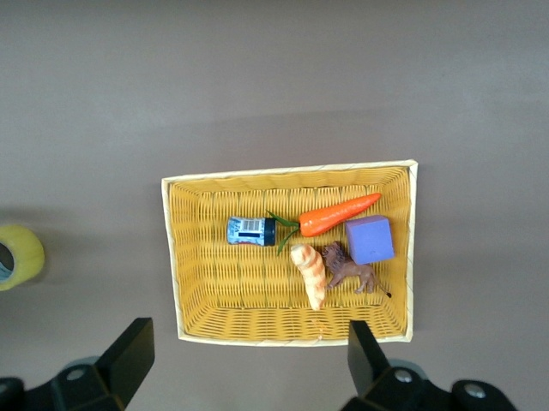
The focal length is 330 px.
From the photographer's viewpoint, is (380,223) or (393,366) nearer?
(393,366)

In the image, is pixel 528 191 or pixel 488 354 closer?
pixel 528 191

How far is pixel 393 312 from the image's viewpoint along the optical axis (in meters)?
0.555

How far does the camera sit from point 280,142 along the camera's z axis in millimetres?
557

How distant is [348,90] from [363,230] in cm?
22.8

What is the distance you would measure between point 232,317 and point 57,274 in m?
0.343

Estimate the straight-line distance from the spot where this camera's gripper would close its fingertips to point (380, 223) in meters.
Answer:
0.381

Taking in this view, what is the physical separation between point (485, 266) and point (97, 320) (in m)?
0.712

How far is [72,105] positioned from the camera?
0.573 meters

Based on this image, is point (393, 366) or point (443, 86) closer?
point (393, 366)

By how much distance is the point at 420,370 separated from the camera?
598 mm

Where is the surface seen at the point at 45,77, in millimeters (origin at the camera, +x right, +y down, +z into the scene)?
(-401, -225, 569)

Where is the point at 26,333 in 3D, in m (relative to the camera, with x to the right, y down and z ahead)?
(-0.492, 0.249, 0.646)

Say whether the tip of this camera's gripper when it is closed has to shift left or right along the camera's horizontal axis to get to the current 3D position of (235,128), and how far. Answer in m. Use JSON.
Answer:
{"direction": "left", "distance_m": 0.058}

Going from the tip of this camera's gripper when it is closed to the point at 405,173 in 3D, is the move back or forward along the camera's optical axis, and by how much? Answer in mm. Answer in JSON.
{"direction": "forward", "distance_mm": 330}

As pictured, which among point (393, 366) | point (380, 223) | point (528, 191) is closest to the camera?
point (393, 366)

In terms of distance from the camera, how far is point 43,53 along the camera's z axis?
1.848 feet

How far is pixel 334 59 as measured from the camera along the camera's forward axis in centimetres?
53.2

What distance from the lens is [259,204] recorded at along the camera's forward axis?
57.0 centimetres

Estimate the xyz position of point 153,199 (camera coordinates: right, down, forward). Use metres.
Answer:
(-0.218, -0.012, 0.588)

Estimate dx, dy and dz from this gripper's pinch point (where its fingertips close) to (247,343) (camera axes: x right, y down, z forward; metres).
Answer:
(-0.037, 0.168, 0.384)

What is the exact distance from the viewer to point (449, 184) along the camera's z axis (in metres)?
0.546

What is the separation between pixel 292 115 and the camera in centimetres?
54.9

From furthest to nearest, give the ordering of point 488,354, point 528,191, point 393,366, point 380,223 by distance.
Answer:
1. point 488,354
2. point 528,191
3. point 380,223
4. point 393,366

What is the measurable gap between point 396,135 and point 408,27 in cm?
16.8

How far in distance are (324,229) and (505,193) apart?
0.995 feet

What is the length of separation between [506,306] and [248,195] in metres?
0.484
